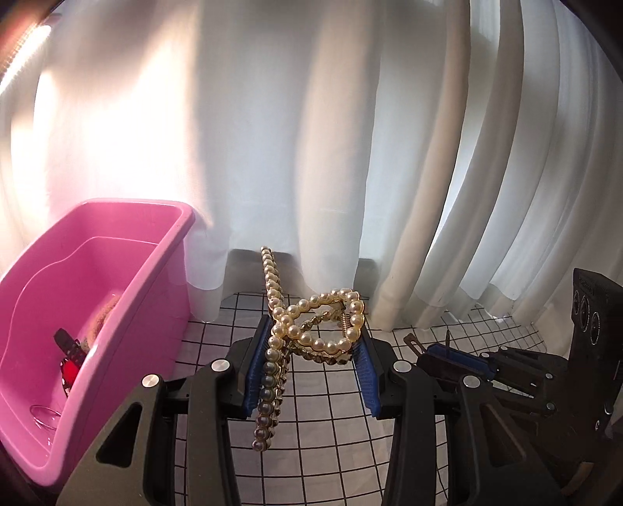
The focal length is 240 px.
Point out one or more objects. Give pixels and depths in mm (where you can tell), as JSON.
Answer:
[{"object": "red clip", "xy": [70, 370]}, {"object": "pink bin", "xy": [117, 249], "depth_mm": 299}]

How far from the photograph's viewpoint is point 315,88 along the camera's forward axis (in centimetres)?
22.2

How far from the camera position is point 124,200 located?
26.8cm

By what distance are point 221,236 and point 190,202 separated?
63 millimetres

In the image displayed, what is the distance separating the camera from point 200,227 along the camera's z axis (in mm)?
284

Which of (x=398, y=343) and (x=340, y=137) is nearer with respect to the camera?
(x=340, y=137)

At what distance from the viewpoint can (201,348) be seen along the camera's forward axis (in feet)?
1.043

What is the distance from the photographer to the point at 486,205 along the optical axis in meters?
0.273

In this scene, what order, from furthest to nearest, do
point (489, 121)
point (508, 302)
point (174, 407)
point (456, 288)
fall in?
1. point (508, 302)
2. point (456, 288)
3. point (489, 121)
4. point (174, 407)

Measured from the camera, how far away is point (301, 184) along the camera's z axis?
300 mm

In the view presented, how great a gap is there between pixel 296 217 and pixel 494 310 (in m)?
0.544

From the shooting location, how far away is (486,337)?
42.0 centimetres

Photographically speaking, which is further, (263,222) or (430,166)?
(263,222)

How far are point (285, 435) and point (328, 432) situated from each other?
55mm

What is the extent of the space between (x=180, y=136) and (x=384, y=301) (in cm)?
38.0

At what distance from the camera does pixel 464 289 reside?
16.99 inches

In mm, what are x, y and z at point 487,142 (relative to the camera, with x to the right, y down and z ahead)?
(241, -160, 231)

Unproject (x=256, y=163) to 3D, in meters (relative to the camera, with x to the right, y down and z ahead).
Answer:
(-0.080, -0.138, 0.319)
